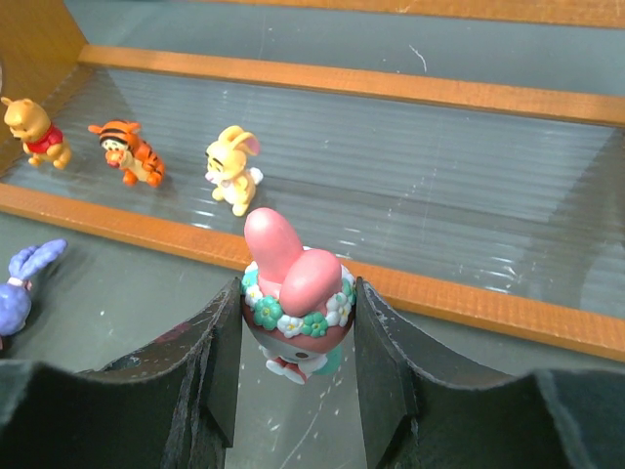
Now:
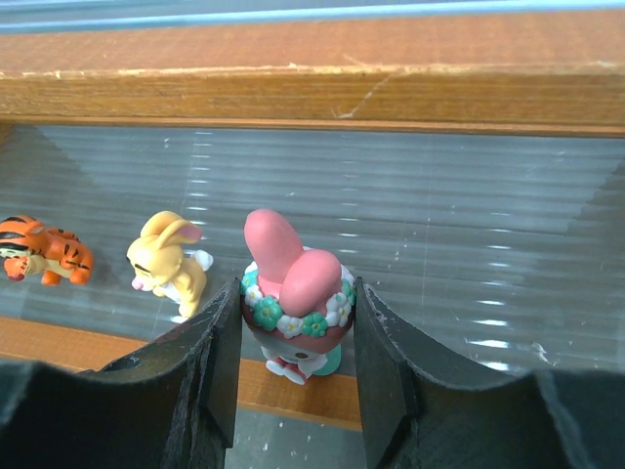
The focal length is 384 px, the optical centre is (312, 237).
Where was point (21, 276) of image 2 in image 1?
[118, 164]
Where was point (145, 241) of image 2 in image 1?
[222, 142]
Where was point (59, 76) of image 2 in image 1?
out of view
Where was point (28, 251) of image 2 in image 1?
[126, 146]
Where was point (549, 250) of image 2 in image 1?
[527, 200]
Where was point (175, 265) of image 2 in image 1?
[240, 165]
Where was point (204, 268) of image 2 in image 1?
[256, 181]
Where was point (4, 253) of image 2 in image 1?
[109, 144]
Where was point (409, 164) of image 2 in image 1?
[425, 128]
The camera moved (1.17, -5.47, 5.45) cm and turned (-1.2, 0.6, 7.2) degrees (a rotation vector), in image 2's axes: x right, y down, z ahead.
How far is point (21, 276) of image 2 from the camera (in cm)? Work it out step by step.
Match in image 1: (118, 164)
Lens distortion: small
Corrected for the turn = (118, 164) rotated by (1.2, -0.6, -7.2) degrees = (104, 181)
Parallax in y = 181 - 276 = -95 px
Pixels from centre = 181 - 237 = -56 px
Depth = (focal length * move down - pixels from centre * move ahead) / parallax = (384 * (-5.47) - (-56) * 5.45) / (-95) = (-2100.48 - (-305.2)) / (-95) = -1795.28 / (-95) = 18.9 cm
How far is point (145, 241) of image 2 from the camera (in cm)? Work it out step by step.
Match in image 1: (222, 142)
Lens distortion: small
Corrected for the turn = (222, 142) rotated by (1.2, -0.6, -7.2) degrees = (205, 146)
Parallax in y = 146 - 241 = -95 px
Pixels from centre = 146 - 237 = -91 px
Depth = (focal length * move down - pixels from centre * move ahead) / parallax = (384 * (-5.47) - (-91) * 5.45) / (-95) = (-2100.48 - (-495.95)) / (-95) = -1604.53 / (-95) = 16.9 cm
